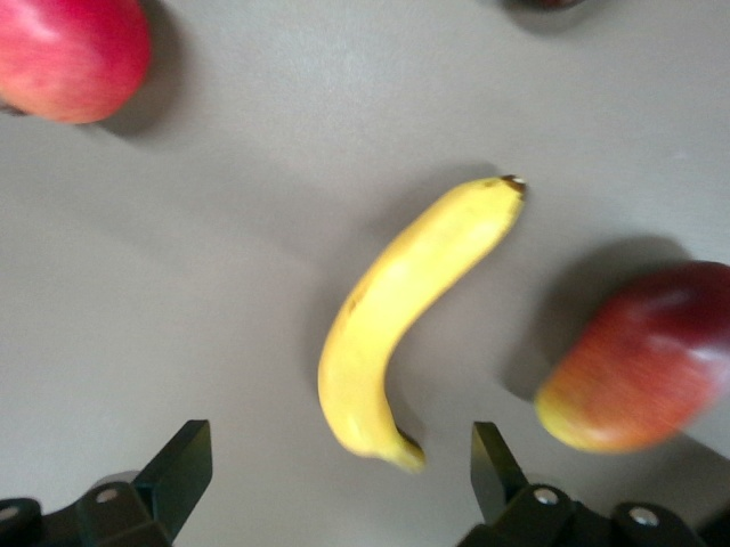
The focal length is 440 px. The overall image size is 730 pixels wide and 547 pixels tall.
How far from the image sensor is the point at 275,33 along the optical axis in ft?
0.77

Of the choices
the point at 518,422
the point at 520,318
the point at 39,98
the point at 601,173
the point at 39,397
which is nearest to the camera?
the point at 39,98

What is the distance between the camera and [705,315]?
19.4 cm

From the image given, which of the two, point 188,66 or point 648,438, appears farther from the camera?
point 188,66

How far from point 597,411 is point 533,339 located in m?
0.06

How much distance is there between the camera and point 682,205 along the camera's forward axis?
23.0cm

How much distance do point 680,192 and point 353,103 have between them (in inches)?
7.02

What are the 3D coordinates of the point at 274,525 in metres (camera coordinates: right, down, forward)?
(-0.072, 0.189, 0.334)

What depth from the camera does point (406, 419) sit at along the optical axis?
29.1 centimetres

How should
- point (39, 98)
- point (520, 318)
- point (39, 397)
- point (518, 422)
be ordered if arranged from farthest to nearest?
point (39, 397), point (518, 422), point (520, 318), point (39, 98)

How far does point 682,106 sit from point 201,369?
0.32 m

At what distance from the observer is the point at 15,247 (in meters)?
0.29

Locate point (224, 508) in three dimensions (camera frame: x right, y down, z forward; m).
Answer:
(-0.111, 0.177, 0.336)

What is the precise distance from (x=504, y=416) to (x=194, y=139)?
0.25 meters

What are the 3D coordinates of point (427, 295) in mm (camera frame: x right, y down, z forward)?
(30, 9, 226)

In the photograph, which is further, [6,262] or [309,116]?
[6,262]

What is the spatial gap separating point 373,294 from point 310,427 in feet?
0.42

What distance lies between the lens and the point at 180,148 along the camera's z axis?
258 mm

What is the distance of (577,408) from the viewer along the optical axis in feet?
0.73

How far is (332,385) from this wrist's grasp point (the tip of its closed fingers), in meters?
0.09

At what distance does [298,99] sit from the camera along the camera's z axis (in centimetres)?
24.2

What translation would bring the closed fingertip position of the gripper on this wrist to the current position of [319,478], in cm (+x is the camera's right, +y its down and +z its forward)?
(-2.5, 8.1, 15.1)

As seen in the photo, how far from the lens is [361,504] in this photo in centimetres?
31.7

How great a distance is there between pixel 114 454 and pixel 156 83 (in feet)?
0.89

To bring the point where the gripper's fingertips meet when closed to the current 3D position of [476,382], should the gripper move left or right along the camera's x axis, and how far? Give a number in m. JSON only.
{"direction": "right", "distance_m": 0.078}

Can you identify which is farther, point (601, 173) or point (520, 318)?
point (520, 318)

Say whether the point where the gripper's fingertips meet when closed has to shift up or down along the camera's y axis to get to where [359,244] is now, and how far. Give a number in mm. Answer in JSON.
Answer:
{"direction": "up", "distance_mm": 82}
